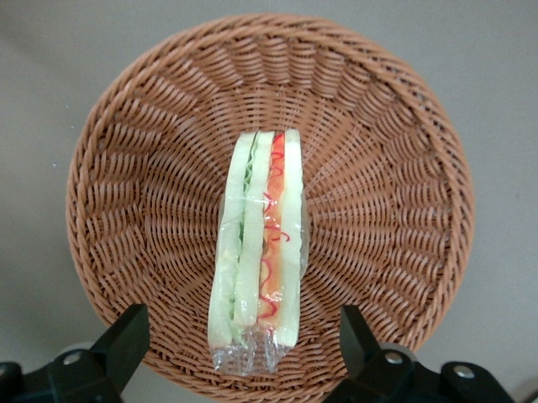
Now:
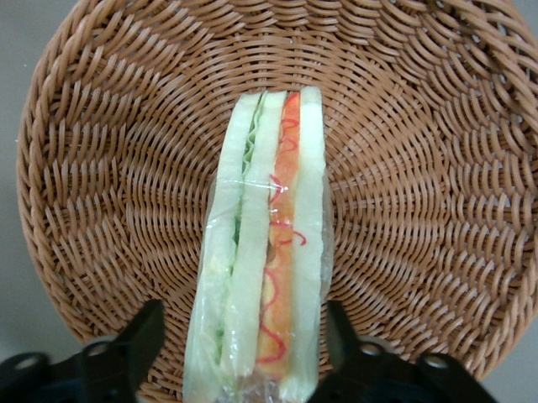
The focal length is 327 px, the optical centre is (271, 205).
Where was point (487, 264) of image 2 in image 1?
[423, 258]
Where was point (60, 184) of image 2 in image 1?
[98, 200]
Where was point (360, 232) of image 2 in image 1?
[330, 237]
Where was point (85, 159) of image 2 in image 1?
[117, 180]
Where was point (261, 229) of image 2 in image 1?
[259, 231]
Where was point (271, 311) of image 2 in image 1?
[266, 284]
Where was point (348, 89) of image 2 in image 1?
[319, 130]
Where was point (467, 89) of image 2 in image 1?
[402, 132]
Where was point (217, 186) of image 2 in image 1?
[226, 201]
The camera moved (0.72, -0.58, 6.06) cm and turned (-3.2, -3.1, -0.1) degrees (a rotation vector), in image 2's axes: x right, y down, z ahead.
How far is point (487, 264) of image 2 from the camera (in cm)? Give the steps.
Match in image 1: (423, 258)
Lens distortion: small
With the camera's turn undone = (423, 258) rotated by (3.2, 3.1, 0.1) degrees = (444, 241)
Shift in x = 444 - 487 = -43 px
Pixels from centre = 444 - 271 = 173 px
Depth = (focal length * move right - pixels from centre * move ahead) / shift = (327 * 0.72 - 173 * 6.06) / (-43) = (235.44 - 1048.38) / (-43) = -812.94 / (-43) = 18.9 cm
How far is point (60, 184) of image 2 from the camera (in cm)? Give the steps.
Match in image 1: (98, 200)
Lens distortion: small
With the camera's turn undone = (98, 200) rotated by (3.2, 3.1, 0.1) degrees = (120, 182)
Shift in x = 120 - 60 = 60 px
Pixels from centre = 120 - 271 = -151 px
Depth = (focal length * move right - pixels from centre * move ahead) / shift = (327 * 0.72 - (-151) * 6.06) / 60 = (235.44 - (-915.06)) / 60 = 1150.5 / 60 = 19.2 cm
